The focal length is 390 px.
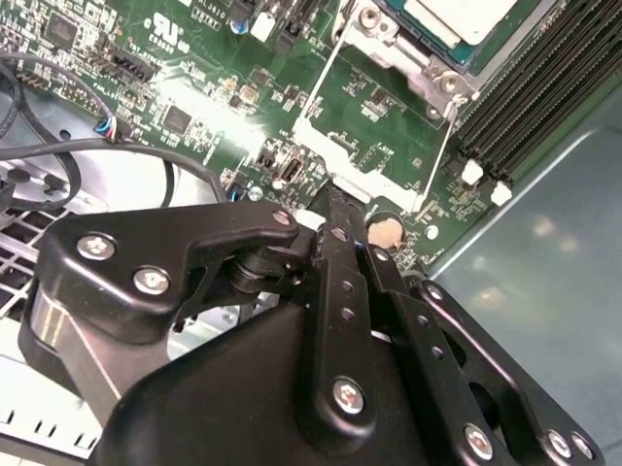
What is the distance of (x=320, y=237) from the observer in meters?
0.119

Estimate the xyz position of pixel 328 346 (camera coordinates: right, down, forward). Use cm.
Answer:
(0.3, 2.1, 7.0)

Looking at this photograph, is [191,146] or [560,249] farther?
[191,146]

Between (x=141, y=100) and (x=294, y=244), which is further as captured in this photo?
(x=141, y=100)

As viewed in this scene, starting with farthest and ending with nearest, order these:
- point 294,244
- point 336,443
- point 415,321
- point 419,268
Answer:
point 419,268, point 294,244, point 415,321, point 336,443

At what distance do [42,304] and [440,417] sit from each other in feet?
0.242

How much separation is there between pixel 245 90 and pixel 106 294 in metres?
0.137

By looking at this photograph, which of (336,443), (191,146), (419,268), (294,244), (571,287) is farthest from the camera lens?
(419,268)

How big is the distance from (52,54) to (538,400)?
0.222 metres

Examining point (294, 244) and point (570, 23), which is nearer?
point (294, 244)

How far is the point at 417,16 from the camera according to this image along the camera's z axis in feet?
0.515

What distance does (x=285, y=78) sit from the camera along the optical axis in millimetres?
176

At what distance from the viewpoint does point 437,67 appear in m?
0.169

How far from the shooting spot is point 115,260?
69 mm

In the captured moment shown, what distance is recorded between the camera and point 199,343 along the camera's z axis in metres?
0.149

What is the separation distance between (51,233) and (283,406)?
50 millimetres

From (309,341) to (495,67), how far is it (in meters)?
0.160

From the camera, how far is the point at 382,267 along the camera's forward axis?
12.1cm

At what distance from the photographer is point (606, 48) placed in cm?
16.7

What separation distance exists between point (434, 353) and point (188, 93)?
15.7 centimetres

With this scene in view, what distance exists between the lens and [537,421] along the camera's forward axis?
3.30 inches

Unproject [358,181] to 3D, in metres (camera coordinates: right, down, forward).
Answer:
(0.018, -0.019, 0.144)

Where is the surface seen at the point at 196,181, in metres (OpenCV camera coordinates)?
(-0.063, -0.028, 0.217)
